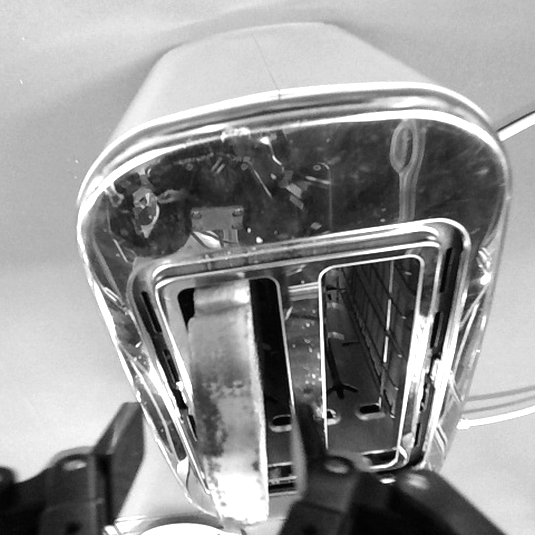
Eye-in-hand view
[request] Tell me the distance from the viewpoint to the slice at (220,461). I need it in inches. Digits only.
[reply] 6.1
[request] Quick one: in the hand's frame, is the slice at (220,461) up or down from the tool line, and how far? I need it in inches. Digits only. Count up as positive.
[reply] -0.3
